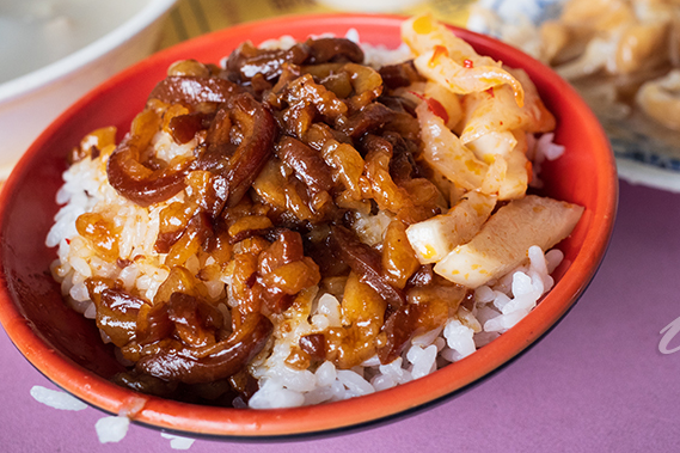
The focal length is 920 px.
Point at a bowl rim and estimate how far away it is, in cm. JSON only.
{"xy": [330, 410], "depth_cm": 15.9}
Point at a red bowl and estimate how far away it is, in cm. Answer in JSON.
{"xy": [92, 359], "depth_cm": 18.7}
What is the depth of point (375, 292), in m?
0.186
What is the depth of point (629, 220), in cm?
24.9
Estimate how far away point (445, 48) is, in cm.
21.9
